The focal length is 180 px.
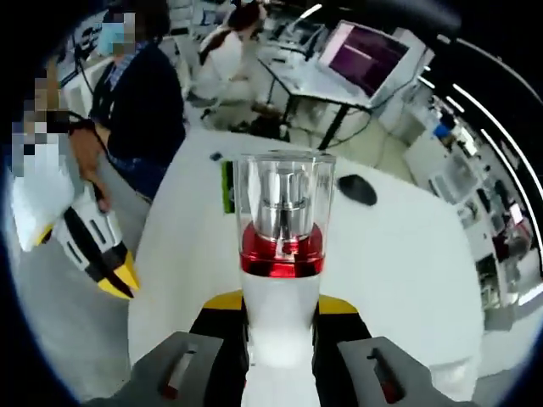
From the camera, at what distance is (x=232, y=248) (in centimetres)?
24.7

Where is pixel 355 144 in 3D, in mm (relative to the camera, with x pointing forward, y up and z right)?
(2017, 850, 904)

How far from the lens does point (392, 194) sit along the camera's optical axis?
1.442 ft

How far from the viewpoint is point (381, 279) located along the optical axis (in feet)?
0.948

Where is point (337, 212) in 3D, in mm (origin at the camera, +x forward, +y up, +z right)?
(339, 0, 105)

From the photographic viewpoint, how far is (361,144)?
2.086 meters

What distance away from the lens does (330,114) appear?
1626 mm

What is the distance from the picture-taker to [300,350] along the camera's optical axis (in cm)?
8.5

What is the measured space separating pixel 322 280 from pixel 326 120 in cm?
184.2

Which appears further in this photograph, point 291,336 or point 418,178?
point 418,178

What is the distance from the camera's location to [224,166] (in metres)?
0.316

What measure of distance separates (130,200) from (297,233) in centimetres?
30.8

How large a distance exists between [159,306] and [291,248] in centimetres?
22.2

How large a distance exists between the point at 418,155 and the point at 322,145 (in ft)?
7.150

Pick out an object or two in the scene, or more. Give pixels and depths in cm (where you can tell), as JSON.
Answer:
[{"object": "dark computer mouse", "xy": [356, 188], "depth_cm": 36.5}, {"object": "monitor", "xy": [369, 55]}, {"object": "pump bottle", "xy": [282, 246], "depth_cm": 7.4}]

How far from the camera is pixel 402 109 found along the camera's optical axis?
2250 mm

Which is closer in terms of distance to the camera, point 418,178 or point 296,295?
point 296,295

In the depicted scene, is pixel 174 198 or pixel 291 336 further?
pixel 174 198
